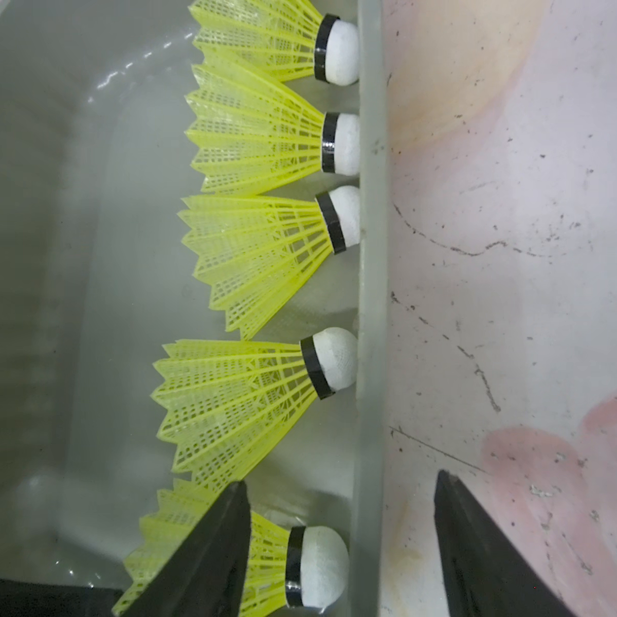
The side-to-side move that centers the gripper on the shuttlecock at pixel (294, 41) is 2.3 centimetres left.
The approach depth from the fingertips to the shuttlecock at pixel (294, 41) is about 13.6 centimetres.
